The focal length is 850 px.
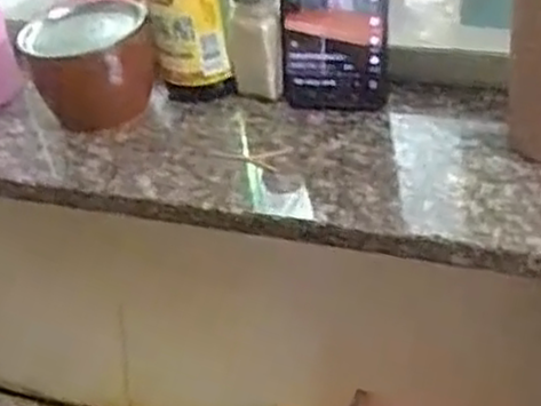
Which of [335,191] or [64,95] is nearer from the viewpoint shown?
[335,191]

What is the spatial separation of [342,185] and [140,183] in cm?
14.1

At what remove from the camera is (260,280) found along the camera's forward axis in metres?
1.087

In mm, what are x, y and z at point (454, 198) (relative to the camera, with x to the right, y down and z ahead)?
(112, -3, 507)

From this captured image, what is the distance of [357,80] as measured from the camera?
1.957 ft

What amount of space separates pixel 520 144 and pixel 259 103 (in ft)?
0.662

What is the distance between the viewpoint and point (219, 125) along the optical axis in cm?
61.9

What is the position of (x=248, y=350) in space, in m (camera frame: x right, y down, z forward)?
(-0.027, 0.189, 1.092)

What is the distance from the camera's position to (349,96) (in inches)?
23.71

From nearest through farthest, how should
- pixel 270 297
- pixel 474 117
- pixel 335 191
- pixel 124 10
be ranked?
1. pixel 335 191
2. pixel 474 117
3. pixel 124 10
4. pixel 270 297

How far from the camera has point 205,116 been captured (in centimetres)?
63.3

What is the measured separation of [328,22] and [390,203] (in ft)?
0.497

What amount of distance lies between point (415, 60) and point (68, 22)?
258mm

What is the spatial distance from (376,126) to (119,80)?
0.626 feet

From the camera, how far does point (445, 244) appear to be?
48.1cm

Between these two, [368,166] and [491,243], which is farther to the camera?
[368,166]

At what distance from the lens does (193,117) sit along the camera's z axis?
2.078 ft

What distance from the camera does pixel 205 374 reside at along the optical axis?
1113 mm

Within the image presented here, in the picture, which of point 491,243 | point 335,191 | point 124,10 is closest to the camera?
point 491,243

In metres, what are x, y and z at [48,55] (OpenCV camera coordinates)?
(-0.156, -0.104, 0.607)

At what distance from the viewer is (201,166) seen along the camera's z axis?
57.9cm

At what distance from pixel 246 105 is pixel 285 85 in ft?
0.112

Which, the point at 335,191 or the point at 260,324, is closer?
the point at 335,191
